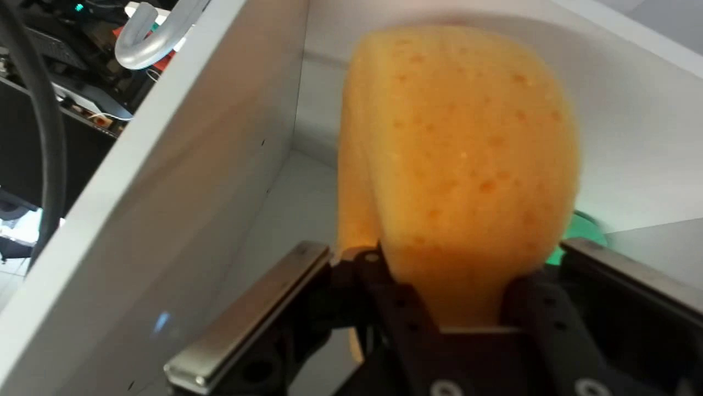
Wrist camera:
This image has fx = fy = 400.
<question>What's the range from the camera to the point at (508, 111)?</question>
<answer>The scene depth at the point at (508, 111) is 0.129 m.</answer>
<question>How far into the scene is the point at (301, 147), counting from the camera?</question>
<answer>The point at (301, 147) lies at roughly 0.394 m from the camera.</answer>
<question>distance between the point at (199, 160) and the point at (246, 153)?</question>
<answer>The segment joining the point at (199, 160) and the point at (246, 153) has a length of 0.071 m.</answer>
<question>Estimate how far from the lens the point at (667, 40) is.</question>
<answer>The point at (667, 40) is at a depth of 0.145 m.</answer>
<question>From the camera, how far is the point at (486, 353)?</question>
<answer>Relative to the camera, the point at (486, 353) sits at a depth of 0.089 m.</answer>
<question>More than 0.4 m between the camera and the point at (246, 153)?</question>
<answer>Nope.</answer>
